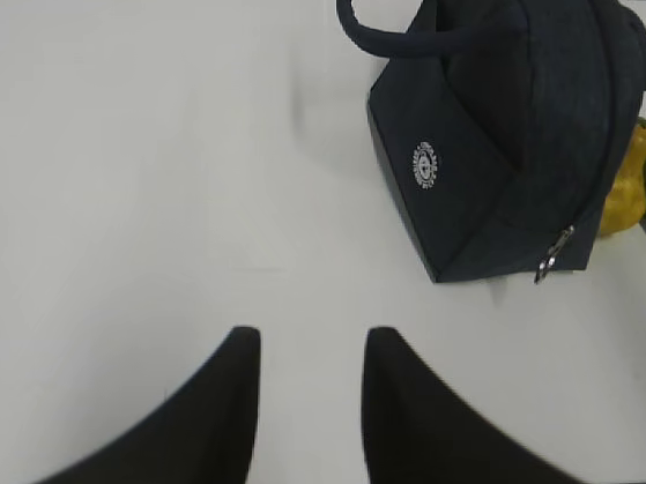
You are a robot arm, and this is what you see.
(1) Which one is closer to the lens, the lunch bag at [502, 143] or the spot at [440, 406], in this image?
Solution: The spot at [440, 406] sits closer.
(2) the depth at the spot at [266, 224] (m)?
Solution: Depth: 0.435 metres.
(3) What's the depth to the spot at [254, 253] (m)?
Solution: About 0.419 metres.
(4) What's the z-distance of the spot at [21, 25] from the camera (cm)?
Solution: I'd say 55.6 centimetres.
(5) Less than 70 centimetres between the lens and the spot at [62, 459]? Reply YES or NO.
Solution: YES.
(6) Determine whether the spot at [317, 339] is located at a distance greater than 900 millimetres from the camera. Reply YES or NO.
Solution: NO.
